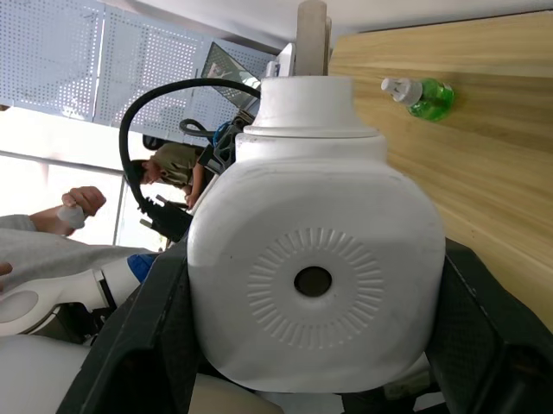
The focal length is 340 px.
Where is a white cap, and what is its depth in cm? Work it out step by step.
Position in the image: (406, 90)
Opposite edges: (381, 84), (421, 96)
Size in the image = √((421 - 381)² + (96 - 84)²) = 42 px
True size ≈ 4.4 cm
Depth = focal length × true size / size in the image = 340 × 4.4 / 42 = 35.6 cm
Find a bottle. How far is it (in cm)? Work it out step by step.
Position in the image: (427, 98)
Opposite edges: (411, 113), (420, 80)
Size in the image = √((420 - 411)² + (113 - 80)²) = 34 px
True size ≈ 3.6 cm
Depth = focal length × true size / size in the image = 340 × 3.6 / 34 = 36.0 cm
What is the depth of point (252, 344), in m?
0.08
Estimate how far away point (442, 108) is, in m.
0.37
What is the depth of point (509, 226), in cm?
30.3
